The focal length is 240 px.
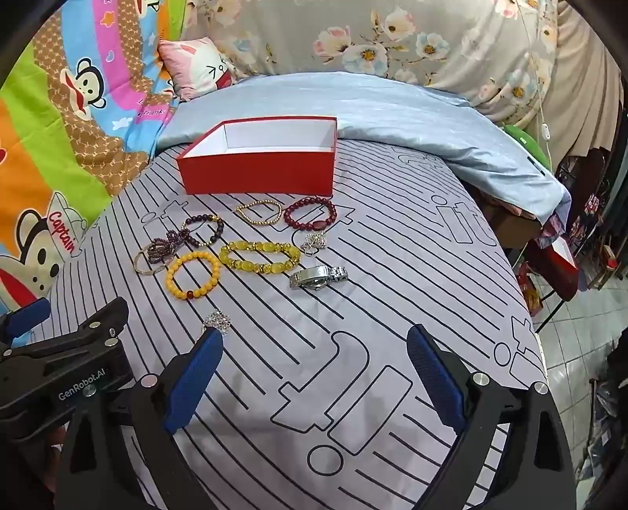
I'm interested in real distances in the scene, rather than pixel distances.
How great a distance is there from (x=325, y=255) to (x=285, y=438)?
18.0 cm

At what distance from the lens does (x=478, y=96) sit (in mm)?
794

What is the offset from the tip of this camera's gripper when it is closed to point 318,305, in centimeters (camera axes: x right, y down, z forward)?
(0.2, 0.1, 9.0)

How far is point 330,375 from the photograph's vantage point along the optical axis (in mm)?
176

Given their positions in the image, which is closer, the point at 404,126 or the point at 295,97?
the point at 404,126

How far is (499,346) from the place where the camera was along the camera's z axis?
0.590 feet

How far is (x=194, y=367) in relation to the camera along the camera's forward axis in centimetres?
8.0

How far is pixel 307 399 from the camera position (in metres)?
0.162

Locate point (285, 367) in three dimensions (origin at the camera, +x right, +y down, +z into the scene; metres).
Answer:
(-0.023, 0.082, 0.180)

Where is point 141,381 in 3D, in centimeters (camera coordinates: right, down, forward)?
(-6.2, 4.2, 6.3)

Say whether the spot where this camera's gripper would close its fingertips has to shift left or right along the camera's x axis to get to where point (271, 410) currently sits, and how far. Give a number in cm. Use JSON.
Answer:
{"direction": "left", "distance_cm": 3.3}

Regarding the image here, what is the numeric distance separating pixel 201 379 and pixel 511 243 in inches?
32.27

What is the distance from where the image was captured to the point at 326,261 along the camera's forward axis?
0.253 m

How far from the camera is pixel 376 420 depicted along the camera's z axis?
150mm

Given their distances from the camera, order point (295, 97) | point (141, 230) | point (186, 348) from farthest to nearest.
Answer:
point (295, 97), point (141, 230), point (186, 348)

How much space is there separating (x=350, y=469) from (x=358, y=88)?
3.657 ft

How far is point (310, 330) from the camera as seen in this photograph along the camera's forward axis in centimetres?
20.2

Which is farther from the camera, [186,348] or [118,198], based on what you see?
[118,198]

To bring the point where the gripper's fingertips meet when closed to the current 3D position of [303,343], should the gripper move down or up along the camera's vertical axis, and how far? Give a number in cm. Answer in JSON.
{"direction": "down", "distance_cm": 3.0}

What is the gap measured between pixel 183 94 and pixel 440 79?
1204 mm

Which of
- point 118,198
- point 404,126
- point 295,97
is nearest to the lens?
point 118,198

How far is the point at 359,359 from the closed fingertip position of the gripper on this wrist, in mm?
77

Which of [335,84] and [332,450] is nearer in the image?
[332,450]

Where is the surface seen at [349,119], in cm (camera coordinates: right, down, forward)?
(7.8, -32.7, 47.6)

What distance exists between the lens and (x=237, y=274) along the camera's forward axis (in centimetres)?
24.1

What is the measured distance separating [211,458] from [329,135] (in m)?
0.503

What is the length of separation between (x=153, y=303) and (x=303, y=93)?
79.0cm
